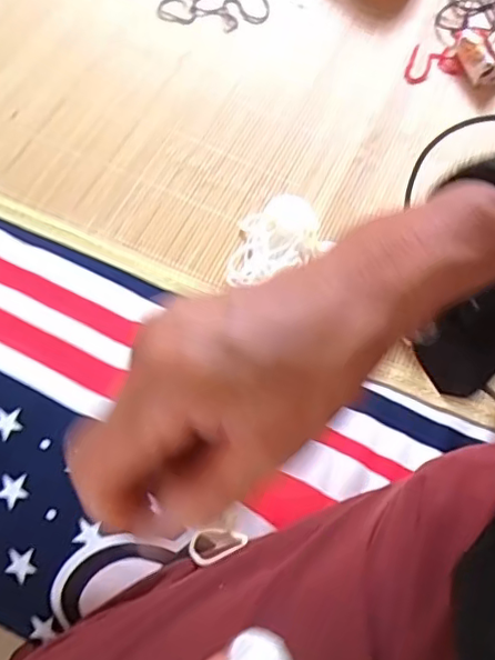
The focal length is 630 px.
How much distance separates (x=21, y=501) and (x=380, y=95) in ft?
1.535

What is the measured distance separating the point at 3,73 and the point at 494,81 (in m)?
0.471

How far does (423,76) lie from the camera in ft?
1.985

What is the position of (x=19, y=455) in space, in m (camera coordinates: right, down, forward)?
(-0.159, 0.087, 0.447)

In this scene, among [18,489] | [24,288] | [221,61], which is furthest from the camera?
[221,61]

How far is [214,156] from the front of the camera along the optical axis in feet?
1.858

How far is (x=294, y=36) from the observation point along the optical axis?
0.638 m

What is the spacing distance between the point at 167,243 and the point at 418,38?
33.8 centimetres

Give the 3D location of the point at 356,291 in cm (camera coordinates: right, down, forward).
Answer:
(3.5, -1.2, 19.9)

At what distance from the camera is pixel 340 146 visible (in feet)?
1.873

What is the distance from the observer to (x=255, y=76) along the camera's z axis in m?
0.612

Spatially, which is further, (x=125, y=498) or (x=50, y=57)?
(x=50, y=57)

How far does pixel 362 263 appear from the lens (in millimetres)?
205

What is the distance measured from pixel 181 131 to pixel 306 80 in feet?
0.464

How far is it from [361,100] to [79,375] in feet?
1.185

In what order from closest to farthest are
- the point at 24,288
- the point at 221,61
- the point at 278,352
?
the point at 278,352
the point at 24,288
the point at 221,61

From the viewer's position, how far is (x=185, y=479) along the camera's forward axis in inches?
7.76

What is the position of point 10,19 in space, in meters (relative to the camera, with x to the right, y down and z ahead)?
(-0.236, -0.310, 0.641)

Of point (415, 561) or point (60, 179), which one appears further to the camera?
point (60, 179)

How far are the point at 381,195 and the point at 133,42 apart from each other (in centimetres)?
30.0

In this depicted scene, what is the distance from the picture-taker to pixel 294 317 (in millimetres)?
193

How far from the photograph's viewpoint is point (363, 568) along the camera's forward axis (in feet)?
1.110
